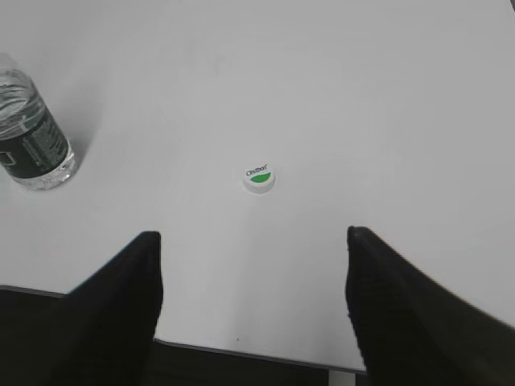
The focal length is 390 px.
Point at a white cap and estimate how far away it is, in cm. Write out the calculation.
Pixel: (260, 176)
Edge pixels: (244, 178), (274, 178)
Size in pixels = 274 - 244 = 30 px
True size ≈ 2.9 cm
Depth = focal length × true size / size in pixels = 390 × 2.9 / 30 = 37.7 cm
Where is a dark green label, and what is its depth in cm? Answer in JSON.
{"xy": [30, 154], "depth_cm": 32.8}
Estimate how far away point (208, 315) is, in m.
0.319
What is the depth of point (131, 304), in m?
0.093
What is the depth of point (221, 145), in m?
0.415
